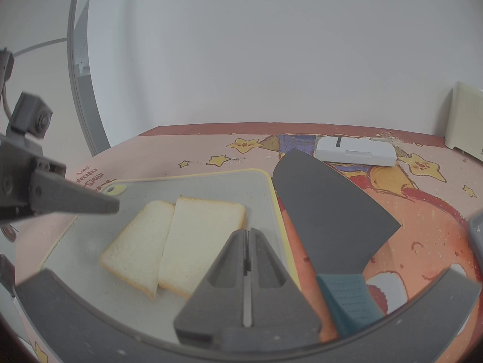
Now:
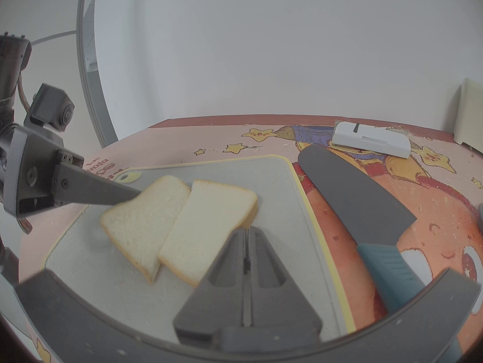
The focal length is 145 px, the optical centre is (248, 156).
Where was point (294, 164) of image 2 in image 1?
[272, 179]
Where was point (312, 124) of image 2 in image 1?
[298, 133]
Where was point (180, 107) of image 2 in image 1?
[170, 114]
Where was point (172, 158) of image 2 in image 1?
[157, 170]
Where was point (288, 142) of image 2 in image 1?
[271, 154]
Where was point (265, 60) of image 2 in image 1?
[252, 68]
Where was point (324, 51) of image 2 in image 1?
[311, 59]
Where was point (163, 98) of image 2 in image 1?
[153, 105]
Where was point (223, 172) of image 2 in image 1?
[203, 187]
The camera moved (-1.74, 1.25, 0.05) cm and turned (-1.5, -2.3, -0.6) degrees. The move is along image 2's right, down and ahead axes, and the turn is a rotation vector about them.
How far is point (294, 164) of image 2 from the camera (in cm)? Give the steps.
Match in image 1: (272, 179)
Lens distortion: small
Corrected for the turn = (272, 179) rotated by (1.5, 2.3, 0.6) degrees = (278, 176)
Shift in x = 278 - 294 = -16 px
Pixels from centre = 278 - 248 = 30 px
Depth = (focal length × move right - pixels from centre × move ahead) / shift = (145 × (-1.74) - 30 × 0.05) / (-16) = (-252.3 - 1.5) / (-16) = -253.8 / (-16) = 15.9 cm
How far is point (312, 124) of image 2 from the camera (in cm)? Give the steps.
Match in image 1: (298, 133)
Lens distortion: small
Corrected for the turn = (298, 133) rotated by (1.5, 2.3, 0.6) degrees = (305, 129)
Shift in x = 305 - 312 = -7 px, too small to triangulate
Estimated depth ≈ 29.3 cm
